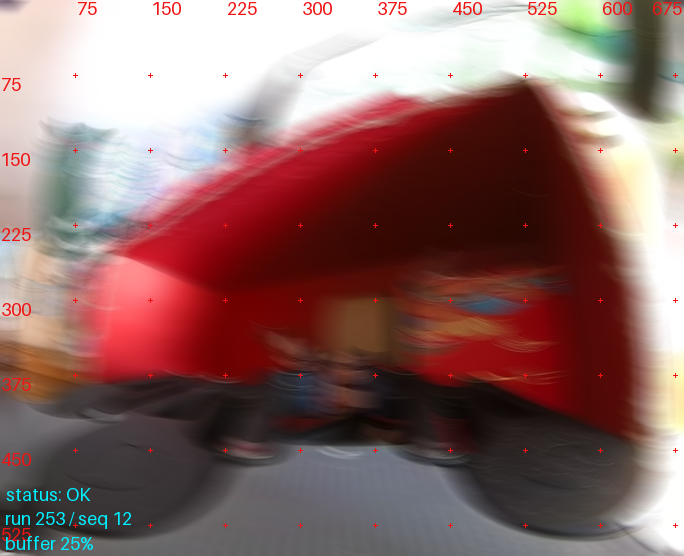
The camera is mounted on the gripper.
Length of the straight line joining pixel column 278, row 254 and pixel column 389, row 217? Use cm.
8.7 cm
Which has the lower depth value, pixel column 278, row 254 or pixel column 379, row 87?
Pixel column 278, row 254
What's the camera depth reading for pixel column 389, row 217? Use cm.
17.3 cm
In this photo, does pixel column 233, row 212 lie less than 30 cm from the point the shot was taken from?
Yes
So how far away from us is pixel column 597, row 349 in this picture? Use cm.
7.7 cm
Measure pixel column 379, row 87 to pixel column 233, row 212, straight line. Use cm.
24.9 cm
